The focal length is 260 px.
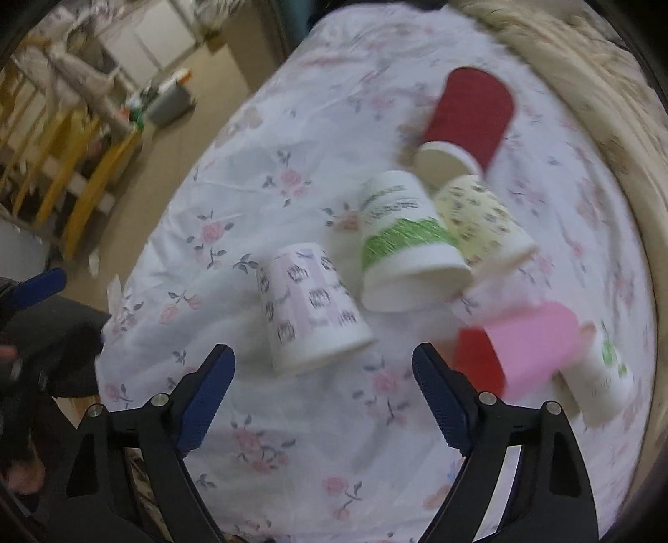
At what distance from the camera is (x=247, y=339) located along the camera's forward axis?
19.7cm

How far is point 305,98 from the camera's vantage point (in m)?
0.24

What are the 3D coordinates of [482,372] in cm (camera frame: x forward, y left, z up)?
(13.4, -10.1, -6.1)

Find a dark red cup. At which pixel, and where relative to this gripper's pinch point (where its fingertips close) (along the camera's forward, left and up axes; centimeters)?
[472, 112], offset (3.3, -12.9, 18.1)

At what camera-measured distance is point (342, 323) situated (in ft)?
0.45

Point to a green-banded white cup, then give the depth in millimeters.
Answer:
(401, 246), 135 millimeters

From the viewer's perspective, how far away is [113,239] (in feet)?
3.03

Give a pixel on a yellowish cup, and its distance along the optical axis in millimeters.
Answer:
[484,220], 140 millimeters

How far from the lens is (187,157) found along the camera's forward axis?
940 millimetres

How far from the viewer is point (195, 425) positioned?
68 millimetres

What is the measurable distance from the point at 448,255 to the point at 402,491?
0.19 metres

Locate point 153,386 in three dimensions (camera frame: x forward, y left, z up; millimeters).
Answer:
(183, 158, -100)

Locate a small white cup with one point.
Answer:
(606, 376)

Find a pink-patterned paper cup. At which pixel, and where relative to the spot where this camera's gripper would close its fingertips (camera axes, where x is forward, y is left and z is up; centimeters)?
(312,307), offset (1.0, 0.8, 2.1)

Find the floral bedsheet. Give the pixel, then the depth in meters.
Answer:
(291,481), 0.161 meters

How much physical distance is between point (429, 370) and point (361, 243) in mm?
99

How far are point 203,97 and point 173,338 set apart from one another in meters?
1.50

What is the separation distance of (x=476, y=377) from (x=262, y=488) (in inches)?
7.49

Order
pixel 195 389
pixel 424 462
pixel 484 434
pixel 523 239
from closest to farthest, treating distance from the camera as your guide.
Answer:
pixel 484 434, pixel 195 389, pixel 523 239, pixel 424 462

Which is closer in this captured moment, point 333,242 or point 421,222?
point 421,222

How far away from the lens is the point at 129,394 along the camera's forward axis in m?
0.18

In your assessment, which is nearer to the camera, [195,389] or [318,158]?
[195,389]

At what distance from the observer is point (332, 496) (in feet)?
0.51
